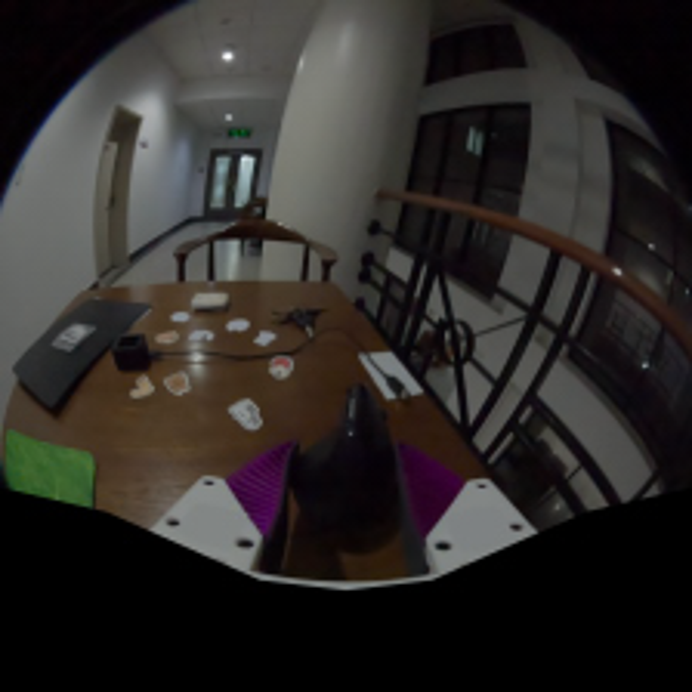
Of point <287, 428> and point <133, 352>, point <133, 352> is higher.
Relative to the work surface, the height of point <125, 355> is 0.022 m.
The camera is 0.218 m above the work surface.
